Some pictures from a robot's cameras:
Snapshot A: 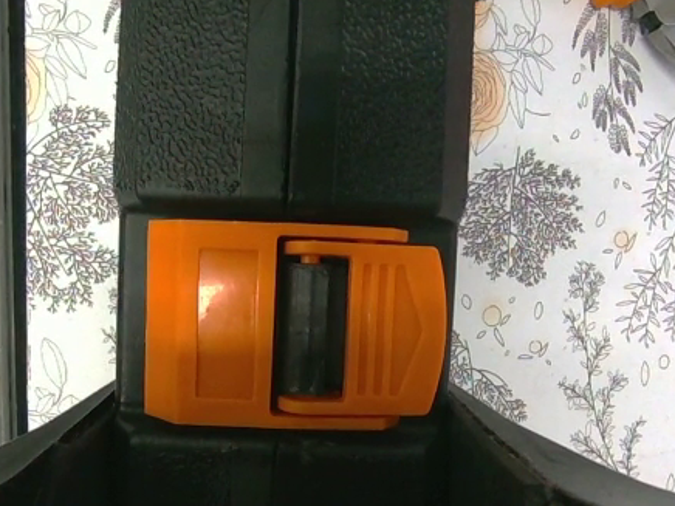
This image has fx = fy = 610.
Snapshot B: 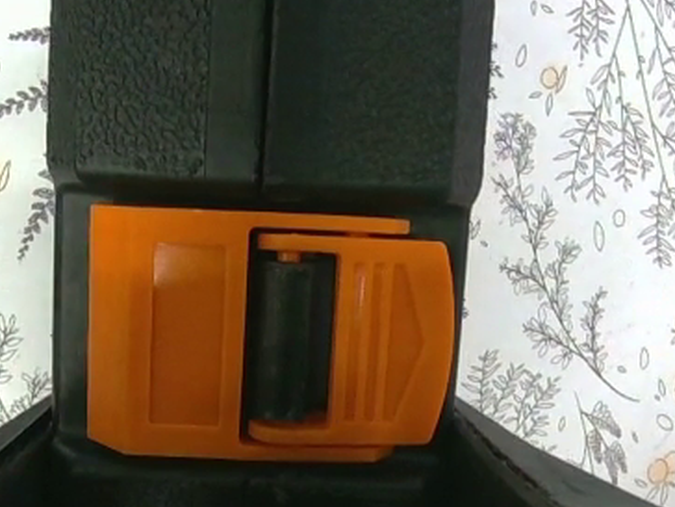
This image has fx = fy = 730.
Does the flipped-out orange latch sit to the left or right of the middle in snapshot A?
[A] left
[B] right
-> A
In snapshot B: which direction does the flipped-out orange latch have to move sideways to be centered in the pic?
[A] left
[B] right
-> B
